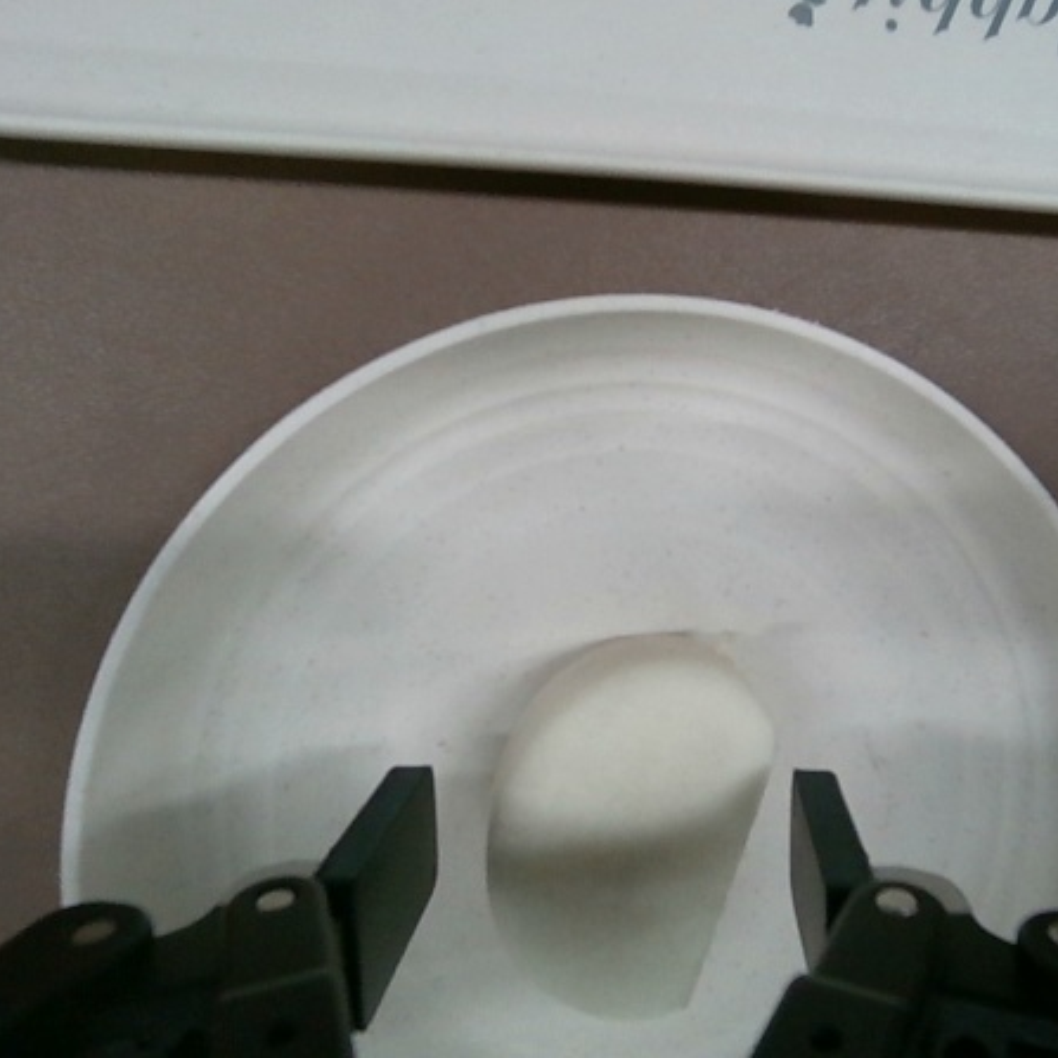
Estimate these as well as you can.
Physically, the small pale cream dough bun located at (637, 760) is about 2.6 inches in length.
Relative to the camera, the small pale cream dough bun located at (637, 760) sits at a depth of 6.2 inches.
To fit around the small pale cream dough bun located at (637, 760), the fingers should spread 1.8 inches.
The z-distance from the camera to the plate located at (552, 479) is 6.9 inches.
